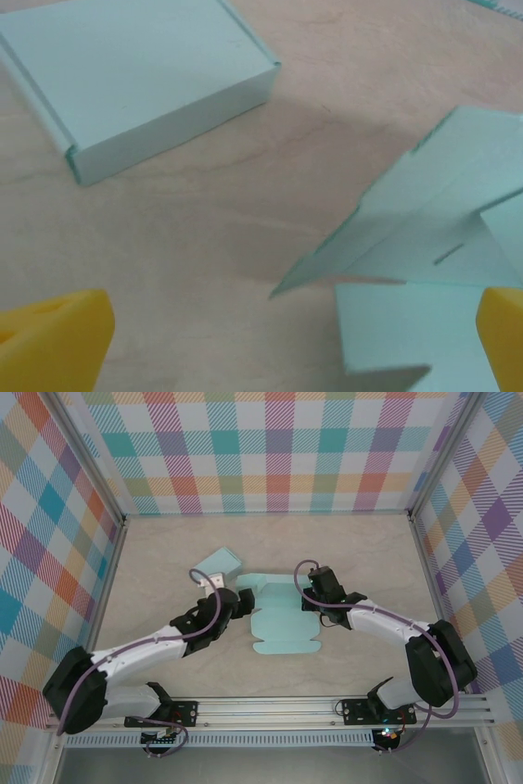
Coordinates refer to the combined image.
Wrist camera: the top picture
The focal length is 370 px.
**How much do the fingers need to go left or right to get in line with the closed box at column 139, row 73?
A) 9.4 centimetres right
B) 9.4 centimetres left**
B

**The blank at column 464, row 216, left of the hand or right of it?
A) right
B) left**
A

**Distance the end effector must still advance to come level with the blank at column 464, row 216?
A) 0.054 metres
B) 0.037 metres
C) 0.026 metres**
A

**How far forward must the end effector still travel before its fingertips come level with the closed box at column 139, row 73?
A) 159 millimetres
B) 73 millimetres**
A

